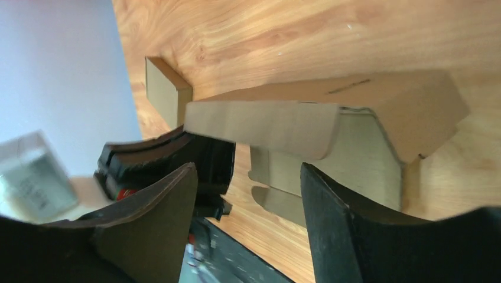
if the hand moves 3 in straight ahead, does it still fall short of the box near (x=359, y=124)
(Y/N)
N.
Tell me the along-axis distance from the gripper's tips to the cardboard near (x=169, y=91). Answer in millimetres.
223 mm.
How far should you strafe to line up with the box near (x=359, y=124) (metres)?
0.086 m right.
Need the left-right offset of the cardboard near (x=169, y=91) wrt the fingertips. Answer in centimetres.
11.4 cm left.
